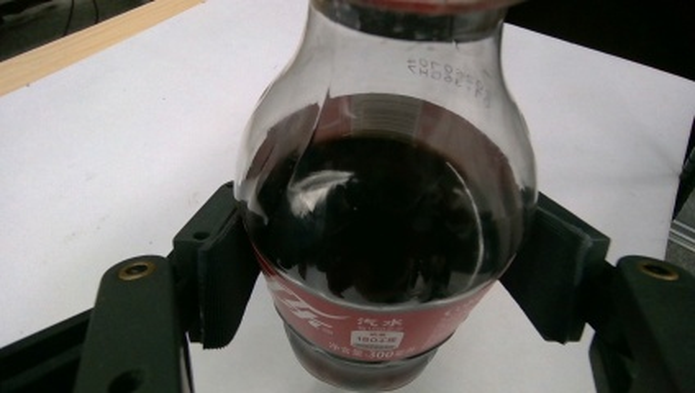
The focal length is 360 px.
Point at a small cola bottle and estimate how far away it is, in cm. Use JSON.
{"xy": [384, 190], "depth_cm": 6.3}
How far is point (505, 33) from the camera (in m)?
0.396
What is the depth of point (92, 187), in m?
0.242
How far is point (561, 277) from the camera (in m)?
0.073
